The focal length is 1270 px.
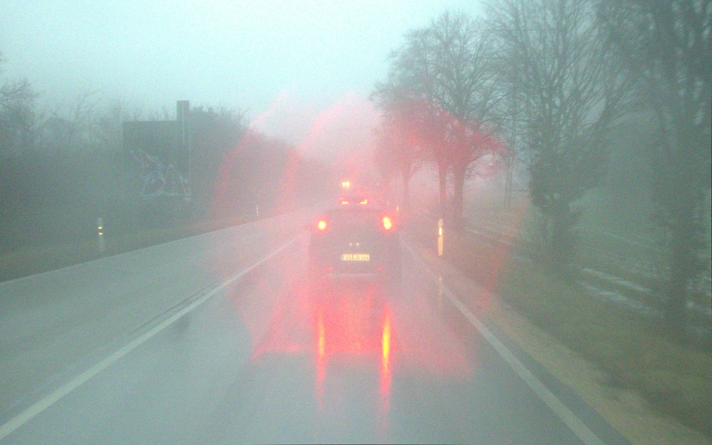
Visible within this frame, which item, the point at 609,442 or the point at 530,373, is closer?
the point at 609,442

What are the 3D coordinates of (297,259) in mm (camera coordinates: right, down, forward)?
(-944, 689, 21407)

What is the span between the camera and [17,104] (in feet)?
235

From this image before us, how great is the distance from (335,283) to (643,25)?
6.51m

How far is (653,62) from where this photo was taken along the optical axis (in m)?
22.4

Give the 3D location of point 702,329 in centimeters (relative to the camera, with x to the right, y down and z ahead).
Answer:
(561, 178, 2045)

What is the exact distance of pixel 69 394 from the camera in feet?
32.7

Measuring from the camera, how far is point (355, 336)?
21367 mm

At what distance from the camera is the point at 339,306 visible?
70.3ft

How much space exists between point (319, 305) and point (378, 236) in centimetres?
153

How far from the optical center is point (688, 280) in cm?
2266

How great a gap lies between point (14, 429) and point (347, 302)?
13.2m

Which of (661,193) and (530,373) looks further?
(661,193)

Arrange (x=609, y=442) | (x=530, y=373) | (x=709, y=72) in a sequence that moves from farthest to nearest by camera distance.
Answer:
(x=709, y=72) → (x=530, y=373) → (x=609, y=442)

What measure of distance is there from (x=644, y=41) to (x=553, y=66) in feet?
34.9

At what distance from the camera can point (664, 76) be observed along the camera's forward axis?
76.4 feet

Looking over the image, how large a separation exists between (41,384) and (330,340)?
1126 cm

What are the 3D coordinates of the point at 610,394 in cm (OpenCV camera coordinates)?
(209, 142, 1035)

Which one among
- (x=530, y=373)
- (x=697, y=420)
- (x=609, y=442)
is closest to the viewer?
(x=609, y=442)

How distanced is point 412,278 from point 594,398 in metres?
11.4

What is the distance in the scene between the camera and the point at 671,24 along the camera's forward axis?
19.7m

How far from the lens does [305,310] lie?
2142 cm

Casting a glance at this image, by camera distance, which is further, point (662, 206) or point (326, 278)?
point (662, 206)
